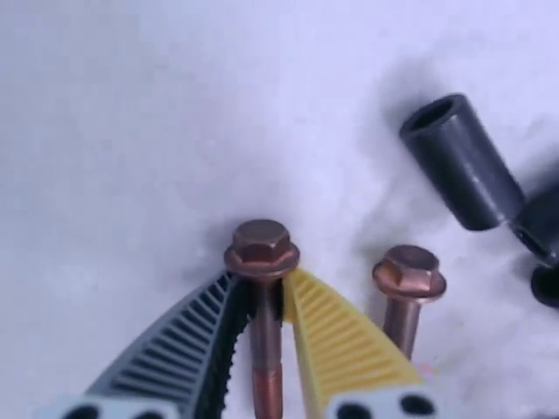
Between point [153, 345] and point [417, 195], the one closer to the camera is point [153, 345].
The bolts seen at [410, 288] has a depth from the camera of 10.8 centimeters.
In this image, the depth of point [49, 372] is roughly 12.8 centimeters.
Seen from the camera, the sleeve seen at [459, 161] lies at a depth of 9.9 centimeters.
